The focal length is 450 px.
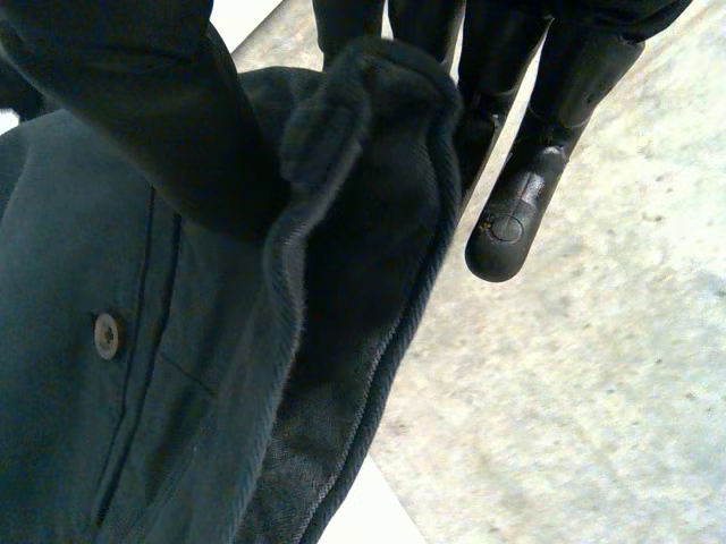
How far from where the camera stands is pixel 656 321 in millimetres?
622

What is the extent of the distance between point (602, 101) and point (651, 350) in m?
0.38

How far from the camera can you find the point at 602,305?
0.65 metres

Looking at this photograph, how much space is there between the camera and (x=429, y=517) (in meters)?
0.71

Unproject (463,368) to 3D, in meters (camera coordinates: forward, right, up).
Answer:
(0.709, 0.166, -0.160)

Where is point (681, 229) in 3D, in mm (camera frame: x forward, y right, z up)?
(621, 452, 55)

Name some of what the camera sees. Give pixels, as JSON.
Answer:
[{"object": "small pale button", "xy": [108, 333]}]

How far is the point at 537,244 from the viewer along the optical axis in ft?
2.25

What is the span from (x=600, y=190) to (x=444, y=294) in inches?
11.04

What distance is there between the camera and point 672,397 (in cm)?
60.6

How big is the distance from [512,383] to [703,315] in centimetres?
27.2

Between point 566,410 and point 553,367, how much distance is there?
2.51 inches

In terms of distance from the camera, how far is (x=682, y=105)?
0.64m

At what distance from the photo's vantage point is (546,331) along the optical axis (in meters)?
0.67

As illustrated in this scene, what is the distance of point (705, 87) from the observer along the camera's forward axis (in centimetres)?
62.7
